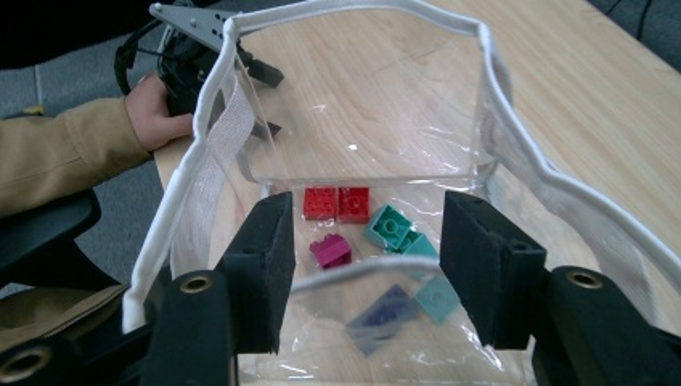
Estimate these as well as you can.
The estimated depth of the teal block seen at [386, 229] from the camera is 330 millimetres.
Width-wise, the teal block seen at [386, 229] comes in at 36 millimetres.
